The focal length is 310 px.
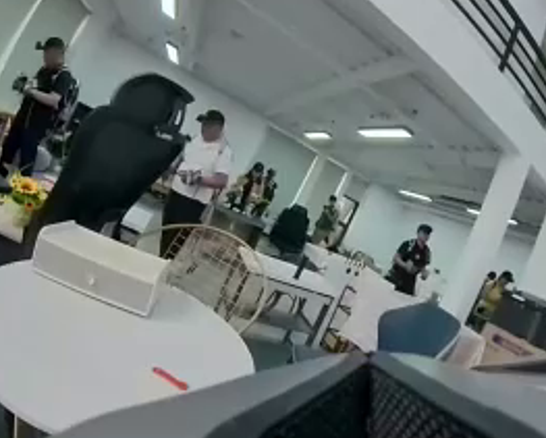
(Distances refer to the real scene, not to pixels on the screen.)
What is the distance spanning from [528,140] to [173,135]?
313.5 centimetres

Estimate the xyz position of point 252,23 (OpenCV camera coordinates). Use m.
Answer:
(-0.347, -2.284, 3.410)

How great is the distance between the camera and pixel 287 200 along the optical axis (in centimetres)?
567.5

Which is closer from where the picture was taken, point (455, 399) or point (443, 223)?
point (455, 399)

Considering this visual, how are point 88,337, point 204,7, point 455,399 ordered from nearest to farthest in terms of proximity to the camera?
point 455,399 → point 88,337 → point 204,7

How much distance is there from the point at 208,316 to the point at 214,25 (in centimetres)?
434.2

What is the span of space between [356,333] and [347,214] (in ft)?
12.012

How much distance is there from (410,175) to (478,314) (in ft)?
8.752

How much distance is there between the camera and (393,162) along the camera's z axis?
4.721m

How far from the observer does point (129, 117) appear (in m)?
0.912

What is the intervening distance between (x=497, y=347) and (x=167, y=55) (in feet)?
20.105

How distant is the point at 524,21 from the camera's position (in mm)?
2301

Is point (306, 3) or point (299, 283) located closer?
point (299, 283)

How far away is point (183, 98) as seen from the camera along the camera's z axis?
3.305 feet

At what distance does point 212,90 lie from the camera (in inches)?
211.20

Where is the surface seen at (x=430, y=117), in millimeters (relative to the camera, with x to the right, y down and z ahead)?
(1871, -1261, 3346)

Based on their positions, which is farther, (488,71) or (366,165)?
(366,165)

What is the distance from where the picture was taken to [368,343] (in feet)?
5.803

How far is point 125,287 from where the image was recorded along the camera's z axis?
0.582m

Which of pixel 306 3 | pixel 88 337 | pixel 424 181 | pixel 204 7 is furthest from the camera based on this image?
pixel 424 181

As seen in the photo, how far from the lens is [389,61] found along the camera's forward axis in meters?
2.629

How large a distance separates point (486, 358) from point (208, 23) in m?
5.050

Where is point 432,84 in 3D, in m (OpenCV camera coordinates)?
(1.522, -1.360, 2.644)
